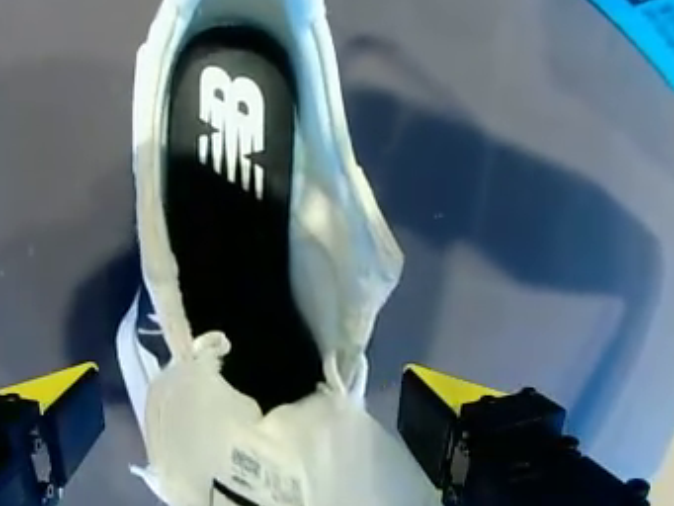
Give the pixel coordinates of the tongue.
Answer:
(275, 495)

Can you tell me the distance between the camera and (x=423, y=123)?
0.851ft

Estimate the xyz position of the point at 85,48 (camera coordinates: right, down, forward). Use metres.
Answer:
(-0.132, -0.111, 0.175)

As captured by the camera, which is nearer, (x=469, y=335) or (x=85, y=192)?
(x=85, y=192)

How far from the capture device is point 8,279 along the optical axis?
171 mm

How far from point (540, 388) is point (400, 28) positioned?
319 mm

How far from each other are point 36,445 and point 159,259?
0.226 ft

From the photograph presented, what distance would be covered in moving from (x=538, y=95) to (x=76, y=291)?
364 millimetres

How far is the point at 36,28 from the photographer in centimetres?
16.1

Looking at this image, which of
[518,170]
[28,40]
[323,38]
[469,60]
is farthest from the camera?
[518,170]

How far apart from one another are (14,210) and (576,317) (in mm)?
443

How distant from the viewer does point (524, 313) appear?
0.313m

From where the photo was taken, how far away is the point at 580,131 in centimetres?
33.1

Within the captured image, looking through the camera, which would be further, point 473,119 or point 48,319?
point 473,119

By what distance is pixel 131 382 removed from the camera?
190mm

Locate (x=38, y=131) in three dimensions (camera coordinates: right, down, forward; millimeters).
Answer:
(-154, -63, 170)

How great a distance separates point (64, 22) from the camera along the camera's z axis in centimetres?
16.7

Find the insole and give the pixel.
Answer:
[222, 190]

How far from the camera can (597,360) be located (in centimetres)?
37.7
